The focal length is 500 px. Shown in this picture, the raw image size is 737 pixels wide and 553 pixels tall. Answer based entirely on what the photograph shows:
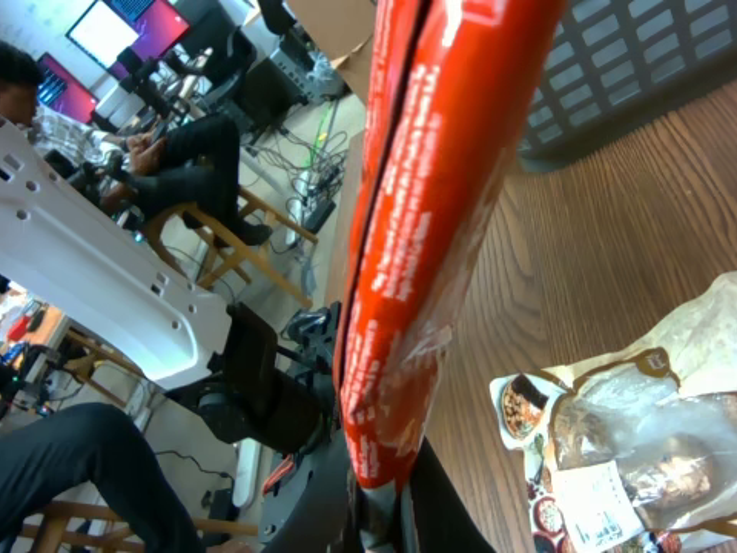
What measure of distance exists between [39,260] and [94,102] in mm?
3151

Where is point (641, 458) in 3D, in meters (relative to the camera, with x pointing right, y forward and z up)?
(0.155, 0.276, -0.104)

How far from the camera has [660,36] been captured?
1.251 ft

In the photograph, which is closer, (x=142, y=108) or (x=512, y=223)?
(x=512, y=223)

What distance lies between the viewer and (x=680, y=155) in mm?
409

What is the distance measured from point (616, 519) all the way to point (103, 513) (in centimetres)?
126.1

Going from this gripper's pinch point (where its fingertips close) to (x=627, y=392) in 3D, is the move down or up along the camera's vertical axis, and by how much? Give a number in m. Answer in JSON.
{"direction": "down", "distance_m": 0.041}

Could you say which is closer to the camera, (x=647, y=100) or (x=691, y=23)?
(x=691, y=23)

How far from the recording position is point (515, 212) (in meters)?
0.500

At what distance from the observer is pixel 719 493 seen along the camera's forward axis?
0.249 metres

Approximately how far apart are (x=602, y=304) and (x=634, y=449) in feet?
0.408

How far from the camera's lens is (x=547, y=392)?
33.7 centimetres

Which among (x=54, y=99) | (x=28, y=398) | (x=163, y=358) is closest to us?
(x=163, y=358)

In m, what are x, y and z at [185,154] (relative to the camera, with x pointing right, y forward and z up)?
(-0.792, 2.183, 0.529)

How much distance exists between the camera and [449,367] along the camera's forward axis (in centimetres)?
43.8

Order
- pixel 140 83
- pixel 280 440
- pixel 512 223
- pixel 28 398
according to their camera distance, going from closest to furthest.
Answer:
pixel 280 440
pixel 512 223
pixel 28 398
pixel 140 83

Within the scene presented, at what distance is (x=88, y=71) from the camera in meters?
3.109

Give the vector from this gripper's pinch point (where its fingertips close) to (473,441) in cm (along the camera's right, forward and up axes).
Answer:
(7.8, 28.5, -9.3)

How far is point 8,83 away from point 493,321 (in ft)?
6.314

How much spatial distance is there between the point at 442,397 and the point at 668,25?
34.8 centimetres

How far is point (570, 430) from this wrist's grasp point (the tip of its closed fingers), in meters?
0.255

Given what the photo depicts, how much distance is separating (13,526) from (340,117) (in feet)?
9.699

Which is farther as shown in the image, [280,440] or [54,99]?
[54,99]

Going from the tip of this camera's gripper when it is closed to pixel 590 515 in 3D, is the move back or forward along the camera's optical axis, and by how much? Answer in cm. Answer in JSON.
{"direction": "forward", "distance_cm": 17.4}

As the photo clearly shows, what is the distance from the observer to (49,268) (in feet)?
0.964

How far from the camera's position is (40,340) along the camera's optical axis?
1366mm

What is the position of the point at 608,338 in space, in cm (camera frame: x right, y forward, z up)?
(17.7, 35.7, -4.6)
